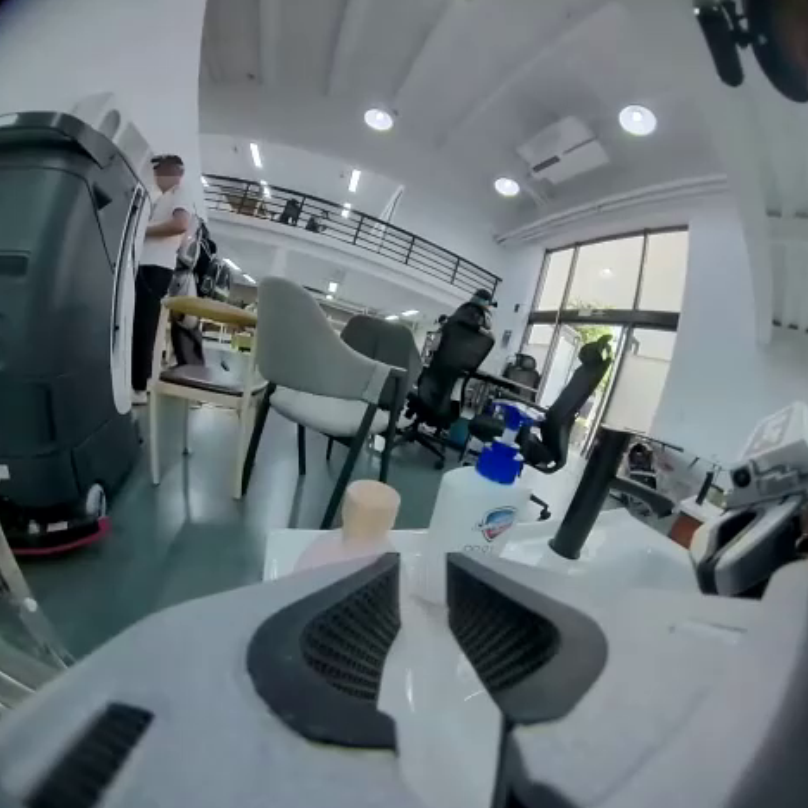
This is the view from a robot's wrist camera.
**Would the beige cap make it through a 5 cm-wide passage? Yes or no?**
Yes

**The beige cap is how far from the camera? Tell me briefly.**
I'd say 13.4 cm.

